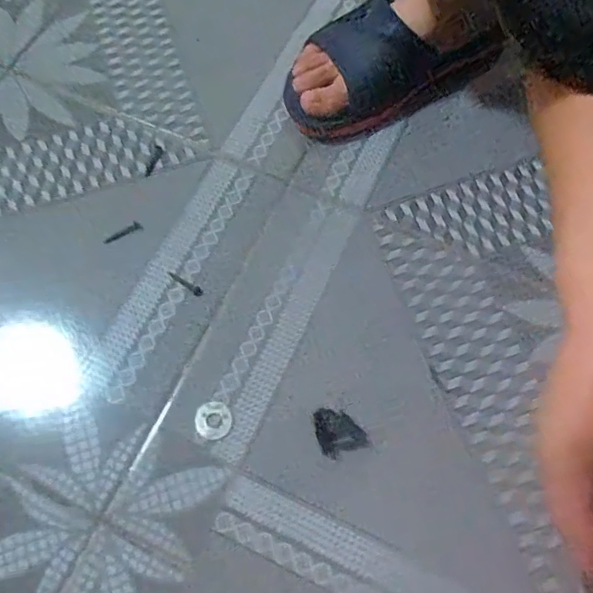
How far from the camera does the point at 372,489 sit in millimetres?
371

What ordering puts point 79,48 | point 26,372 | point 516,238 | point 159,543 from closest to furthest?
1. point 159,543
2. point 26,372
3. point 516,238
4. point 79,48

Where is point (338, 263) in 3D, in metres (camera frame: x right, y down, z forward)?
(0.035, -0.027, 0.431)

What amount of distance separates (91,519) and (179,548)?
2.59 inches

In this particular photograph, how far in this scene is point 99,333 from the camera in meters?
0.41

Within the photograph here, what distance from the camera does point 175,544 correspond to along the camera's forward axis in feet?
1.16

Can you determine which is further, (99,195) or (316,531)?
(99,195)

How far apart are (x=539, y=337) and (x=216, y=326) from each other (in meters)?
0.25

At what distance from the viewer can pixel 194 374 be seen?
1.301 ft

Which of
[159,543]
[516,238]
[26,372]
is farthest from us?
[516,238]

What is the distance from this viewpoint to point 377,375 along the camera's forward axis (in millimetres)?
397

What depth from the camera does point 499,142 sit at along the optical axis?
46.5cm

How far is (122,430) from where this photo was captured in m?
0.38

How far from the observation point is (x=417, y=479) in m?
0.37

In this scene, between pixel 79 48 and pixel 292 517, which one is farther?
pixel 79 48

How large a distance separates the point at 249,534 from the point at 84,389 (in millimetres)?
162

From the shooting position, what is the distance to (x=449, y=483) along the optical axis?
1.218ft

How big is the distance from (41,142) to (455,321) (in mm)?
393

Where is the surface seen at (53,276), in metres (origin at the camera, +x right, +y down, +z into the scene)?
(-0.199, -0.017, 0.422)

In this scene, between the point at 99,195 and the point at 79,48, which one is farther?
the point at 79,48

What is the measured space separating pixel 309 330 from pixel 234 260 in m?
0.09

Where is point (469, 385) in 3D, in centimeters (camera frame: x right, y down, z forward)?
(13.2, 6.8, 39.4)

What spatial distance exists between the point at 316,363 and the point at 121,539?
184 mm
